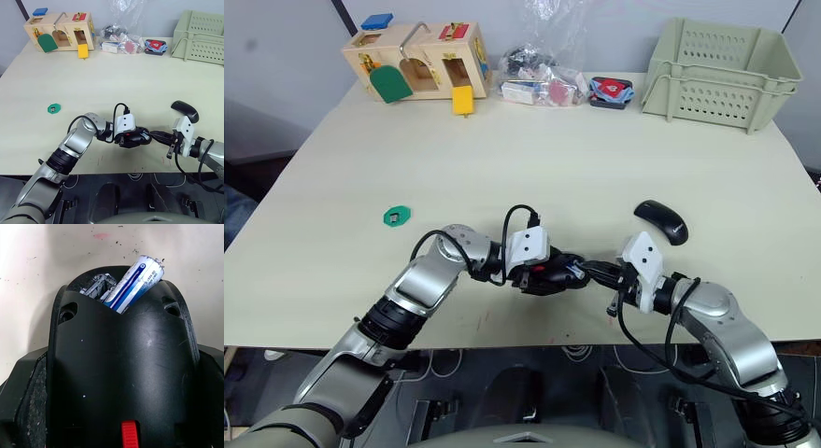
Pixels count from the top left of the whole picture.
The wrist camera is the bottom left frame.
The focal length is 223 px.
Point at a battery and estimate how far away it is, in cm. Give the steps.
Location: (134, 284)
Opposite edges: (124, 275), (143, 293)
Span in pixels = sqrt((143 - 124)**2 + (293 - 275)**2) = 26 px
Real span ~ 1.1 cm
Distance from the camera = focal length * real span / span in pixels = 223 * 1.1 / 26 = 9.4 cm
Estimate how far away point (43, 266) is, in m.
0.134
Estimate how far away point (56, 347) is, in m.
0.083
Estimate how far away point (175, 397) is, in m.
0.073
